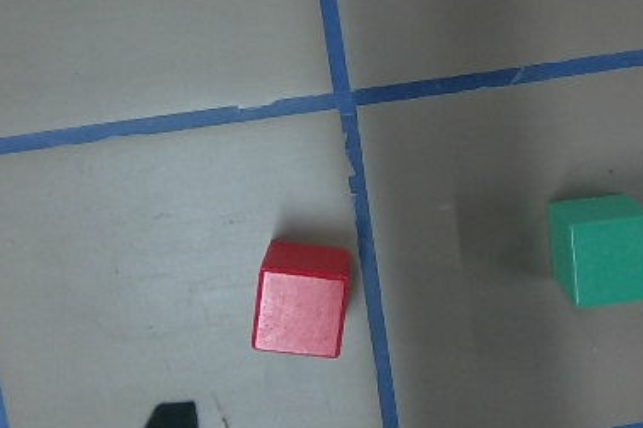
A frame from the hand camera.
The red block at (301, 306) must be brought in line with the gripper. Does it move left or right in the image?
right
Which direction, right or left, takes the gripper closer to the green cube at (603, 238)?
right
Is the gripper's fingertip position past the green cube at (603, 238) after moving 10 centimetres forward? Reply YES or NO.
NO
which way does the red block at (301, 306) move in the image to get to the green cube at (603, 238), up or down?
up
